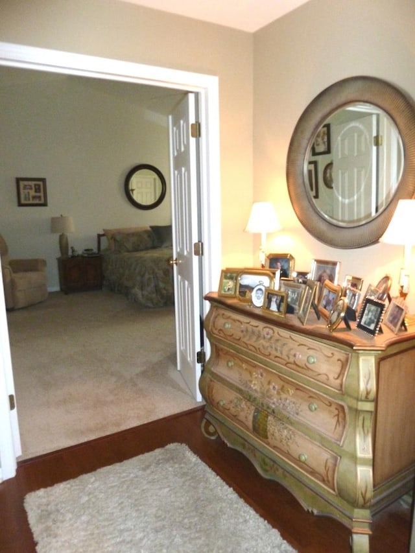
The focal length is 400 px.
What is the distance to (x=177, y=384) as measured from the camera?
10.3 feet

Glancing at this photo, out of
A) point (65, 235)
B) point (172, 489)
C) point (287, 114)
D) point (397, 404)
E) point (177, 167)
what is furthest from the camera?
point (65, 235)

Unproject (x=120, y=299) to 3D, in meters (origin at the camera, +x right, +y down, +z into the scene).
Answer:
(-1.28, 0.34, 5.96)

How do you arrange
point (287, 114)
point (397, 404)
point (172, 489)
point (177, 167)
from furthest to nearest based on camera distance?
point (177, 167), point (287, 114), point (172, 489), point (397, 404)

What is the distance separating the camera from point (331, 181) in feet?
7.02

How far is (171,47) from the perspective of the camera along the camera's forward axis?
2.31m

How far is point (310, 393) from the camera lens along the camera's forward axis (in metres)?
1.72

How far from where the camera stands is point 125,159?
708cm

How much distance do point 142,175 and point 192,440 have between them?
5.75m

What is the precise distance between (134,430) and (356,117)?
7.07 feet

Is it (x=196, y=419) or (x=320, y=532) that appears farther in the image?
(x=196, y=419)

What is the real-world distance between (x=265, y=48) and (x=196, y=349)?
198 centimetres

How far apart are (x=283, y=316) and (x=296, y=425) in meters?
0.48

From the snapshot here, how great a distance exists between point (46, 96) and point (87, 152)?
38.8 inches

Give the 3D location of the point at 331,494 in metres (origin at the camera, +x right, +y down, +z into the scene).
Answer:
(0.50, 0.88, 1.63)

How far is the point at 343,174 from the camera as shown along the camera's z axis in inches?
81.5

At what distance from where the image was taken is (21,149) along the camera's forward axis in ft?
20.2

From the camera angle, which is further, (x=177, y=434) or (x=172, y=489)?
(x=177, y=434)

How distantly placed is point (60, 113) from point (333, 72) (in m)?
5.47

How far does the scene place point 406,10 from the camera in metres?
1.73

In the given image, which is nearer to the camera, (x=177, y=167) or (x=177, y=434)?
(x=177, y=434)

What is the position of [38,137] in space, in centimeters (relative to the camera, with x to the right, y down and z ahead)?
(-261, -216, 625)

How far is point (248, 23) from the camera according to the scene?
2.45m
